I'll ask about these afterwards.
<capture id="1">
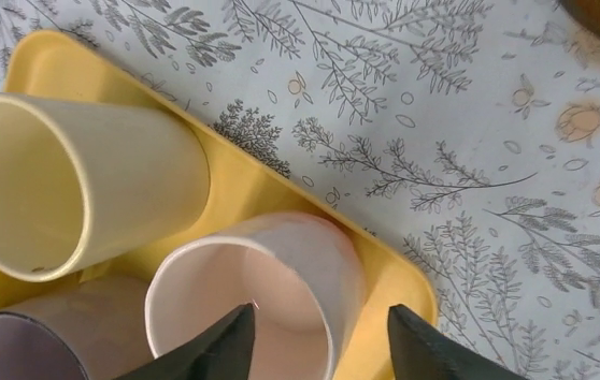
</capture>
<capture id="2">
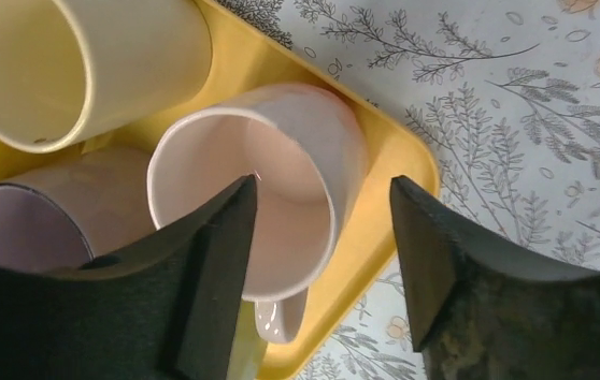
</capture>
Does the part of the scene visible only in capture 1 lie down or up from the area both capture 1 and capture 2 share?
up
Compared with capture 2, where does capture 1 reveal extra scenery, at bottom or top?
top
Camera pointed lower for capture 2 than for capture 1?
yes
